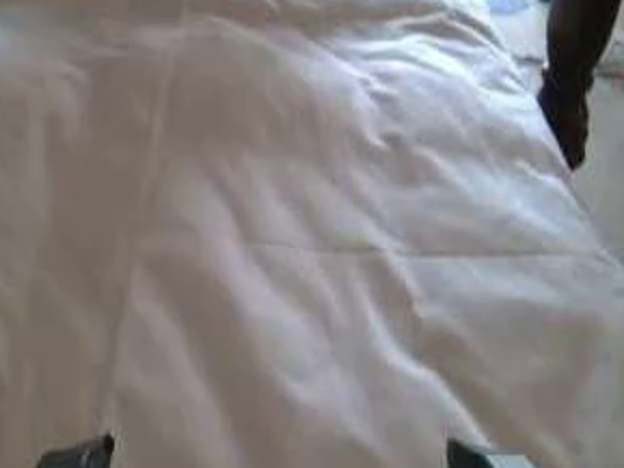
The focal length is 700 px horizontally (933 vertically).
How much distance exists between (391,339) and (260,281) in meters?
0.106

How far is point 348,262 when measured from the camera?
579 mm

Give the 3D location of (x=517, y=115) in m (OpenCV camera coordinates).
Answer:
(0.225, -0.099, 0.804)

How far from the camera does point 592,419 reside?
0.498m

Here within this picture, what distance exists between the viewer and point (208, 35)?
0.864 m

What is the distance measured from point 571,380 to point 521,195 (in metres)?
0.185

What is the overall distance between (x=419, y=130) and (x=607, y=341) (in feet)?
0.856

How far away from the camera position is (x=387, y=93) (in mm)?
795

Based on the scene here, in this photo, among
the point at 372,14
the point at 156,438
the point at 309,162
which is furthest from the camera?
the point at 372,14

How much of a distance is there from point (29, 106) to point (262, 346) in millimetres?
368

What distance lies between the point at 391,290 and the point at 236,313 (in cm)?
12.7

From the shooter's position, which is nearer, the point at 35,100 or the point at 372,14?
the point at 35,100

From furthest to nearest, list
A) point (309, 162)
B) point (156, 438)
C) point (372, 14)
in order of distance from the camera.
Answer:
point (372, 14) > point (309, 162) > point (156, 438)

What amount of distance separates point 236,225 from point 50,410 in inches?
8.01

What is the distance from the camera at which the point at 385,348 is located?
1.692 ft

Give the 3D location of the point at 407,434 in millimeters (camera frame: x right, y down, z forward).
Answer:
(61, 98, 464)

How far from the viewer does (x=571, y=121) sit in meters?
1.123

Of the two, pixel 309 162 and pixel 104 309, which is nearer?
pixel 104 309

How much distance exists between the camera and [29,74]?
2.485 ft

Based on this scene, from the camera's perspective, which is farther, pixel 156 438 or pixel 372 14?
pixel 372 14

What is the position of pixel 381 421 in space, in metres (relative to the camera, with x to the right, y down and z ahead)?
(0.044, 0.093, 0.468)

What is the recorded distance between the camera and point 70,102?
72.0cm

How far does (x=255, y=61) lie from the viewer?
2.708 feet
